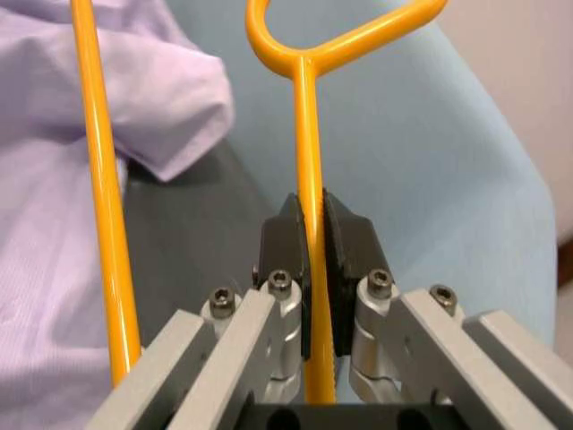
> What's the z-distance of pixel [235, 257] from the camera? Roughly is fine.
around 43 centimetres
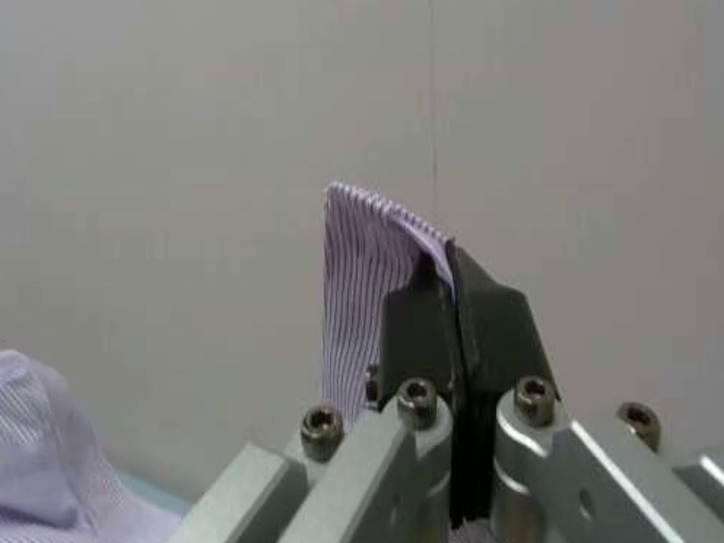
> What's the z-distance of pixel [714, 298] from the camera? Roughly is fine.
around 48 centimetres
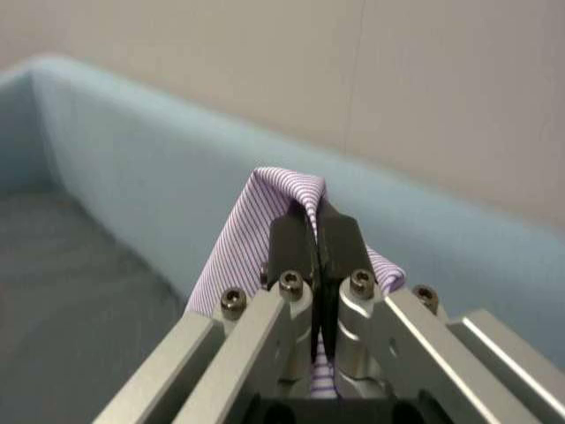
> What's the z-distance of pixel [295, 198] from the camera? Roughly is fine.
around 13 centimetres
